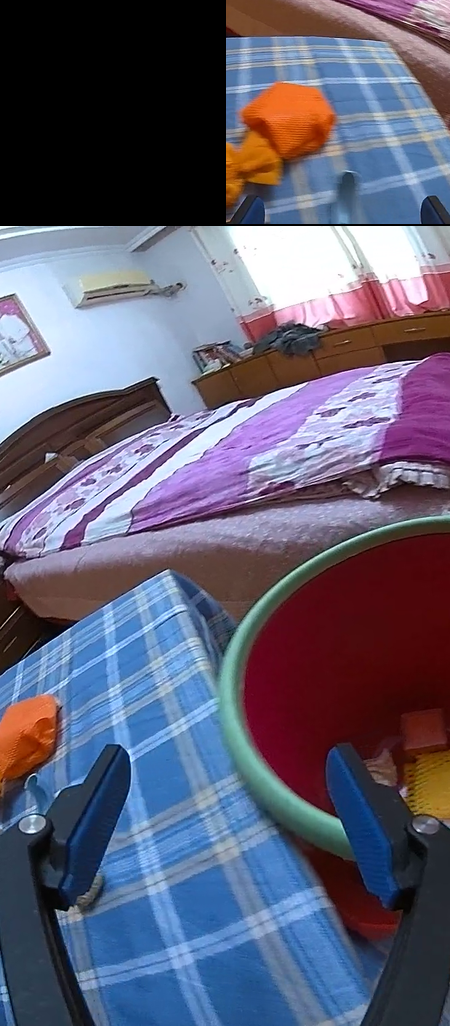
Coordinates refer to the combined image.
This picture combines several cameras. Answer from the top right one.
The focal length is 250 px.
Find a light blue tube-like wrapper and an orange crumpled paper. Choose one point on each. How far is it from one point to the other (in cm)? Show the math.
Light blue tube-like wrapper: pixel (346, 217), depth ≈ 19.8 cm
Orange crumpled paper: pixel (275, 136), depth ≈ 20.0 cm
Offset across the image ≈ 8.9 cm
Depth offset = 20.0 - 19.8 = 0.2 cm
Total distance = √(offset across the image² + depth offset²) = √(8.9² + 0.2²) = 8.9 cm
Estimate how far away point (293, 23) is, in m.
0.838
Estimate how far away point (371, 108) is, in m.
0.295
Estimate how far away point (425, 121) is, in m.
0.300
